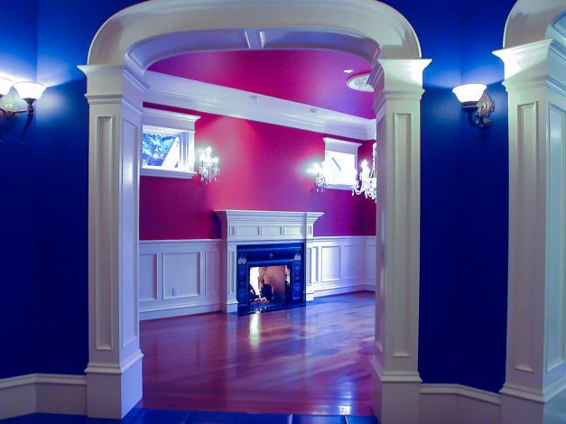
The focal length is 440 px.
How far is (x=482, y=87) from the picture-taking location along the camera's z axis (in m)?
2.82

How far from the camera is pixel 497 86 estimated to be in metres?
2.87

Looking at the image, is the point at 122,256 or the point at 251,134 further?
the point at 251,134

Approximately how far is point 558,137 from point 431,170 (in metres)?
0.77

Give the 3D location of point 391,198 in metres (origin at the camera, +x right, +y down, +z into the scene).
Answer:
(0.73, -0.09, 2.97)

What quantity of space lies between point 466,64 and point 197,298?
4835mm

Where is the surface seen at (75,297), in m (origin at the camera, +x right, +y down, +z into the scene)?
(-1.49, 0.61, 3.09)

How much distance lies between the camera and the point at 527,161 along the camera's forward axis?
8.96 feet

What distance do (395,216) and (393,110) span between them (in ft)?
2.35

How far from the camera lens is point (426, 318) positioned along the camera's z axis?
3.00m

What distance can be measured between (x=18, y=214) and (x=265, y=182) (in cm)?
456

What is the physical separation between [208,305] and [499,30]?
515 centimetres

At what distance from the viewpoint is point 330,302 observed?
7503 mm

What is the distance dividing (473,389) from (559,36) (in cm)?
235

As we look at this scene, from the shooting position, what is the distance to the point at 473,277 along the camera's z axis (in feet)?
9.73

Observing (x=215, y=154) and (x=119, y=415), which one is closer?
(x=119, y=415)

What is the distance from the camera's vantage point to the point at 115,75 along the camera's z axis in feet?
9.94

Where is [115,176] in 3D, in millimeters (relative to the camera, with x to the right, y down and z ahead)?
(-1183, -251, 3044)

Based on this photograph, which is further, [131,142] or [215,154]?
[215,154]

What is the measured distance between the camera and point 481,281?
294cm

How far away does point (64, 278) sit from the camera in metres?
3.10
